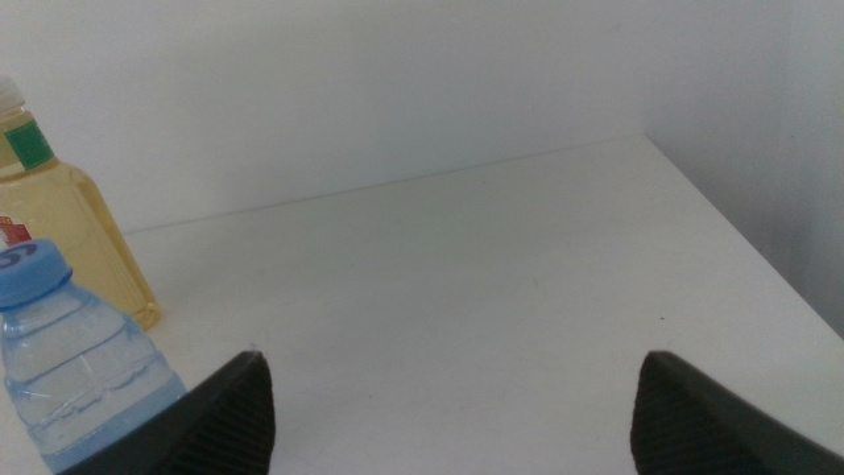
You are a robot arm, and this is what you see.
The separation between the fingertips and the bottle seen at (54, 209) measures 395 mm.
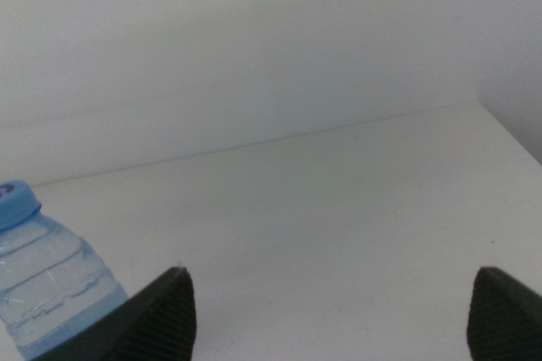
The separation between the fingertips and the bottle seen at (54, 287) measures 189 mm.
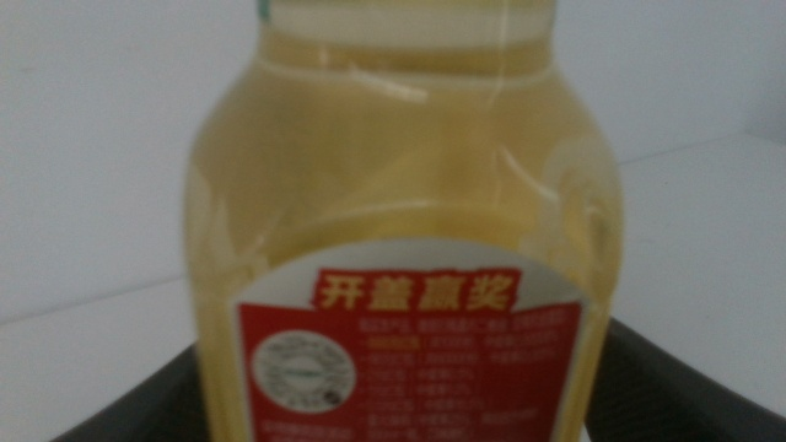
The separation between the fingertips and the bottle seen at (405, 213) measures 205 mm.
